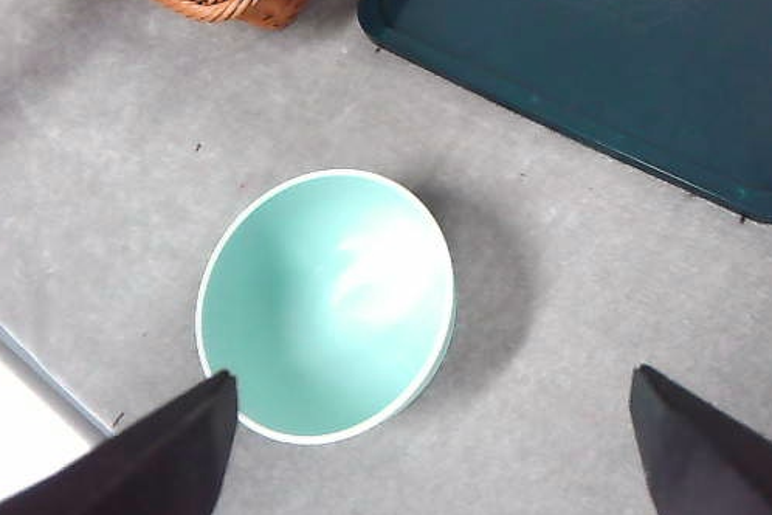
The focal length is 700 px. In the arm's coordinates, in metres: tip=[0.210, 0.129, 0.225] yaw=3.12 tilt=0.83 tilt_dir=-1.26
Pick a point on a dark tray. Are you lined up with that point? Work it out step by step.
Dark tray: pixel (654, 16)
Spot straight below the gripper: (587, 470)
Offset right in the picture ≈ 0.051 m
Offset up in the picture ≈ 0.217 m
Picture right, in the arm's axes = (cos(yaw), sin(yaw)) = (cos(3.12), sin(3.12)) = (-1.000, 0.022)
Picture up, in the arm's axes = (-sin(yaw), cos(yaw)) = (-0.022, -1.000)
Move = offset right × picture right + offset up × picture up = 0.051 × (-1.000, 0.022) + 0.217 × (-0.022, -1.000) = (-0.056, -0.216) m
New position = tip + move = (0.210, 0.129) + (-0.056, -0.216) = (0.154, -0.087) m
Length of the move = √((-0.056)² + (-0.216)²) = 0.223 m
Lined up (within 0.02 m)? 0.223 ≥ 0.02, so no
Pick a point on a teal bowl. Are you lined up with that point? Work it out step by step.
Teal bowl: pixel (326, 303)
Spot straight below the gripper: (587, 470)
Offset right in the picture ≈ -0.127 m
Offset up in the picture ≈ 0.082 m
Picture right, in the arm's axes = (cos(yaw), sin(yaw)) = (cos(3.12), sin(3.12)) = (-1.000, 0.022)
Picture up, in the arm's axes = (-sin(yaw), cos(yaw)) = (-0.022, -1.000)
Move = offset right × picture right + offset up × picture up = -0.127 × (-1.000, 0.022) + 0.082 × (-0.022, -1.000) = (0.125, -0.085) m
New position = tip + move = (0.210, 0.129) + (0.125, -0.085) = (0.335, 0.044) m
Length of the move = √(0.125² + (-0.085)²) = 0.151 m
Lined up (within 0.02 m)? 0.151 ≥ 0.02, so no
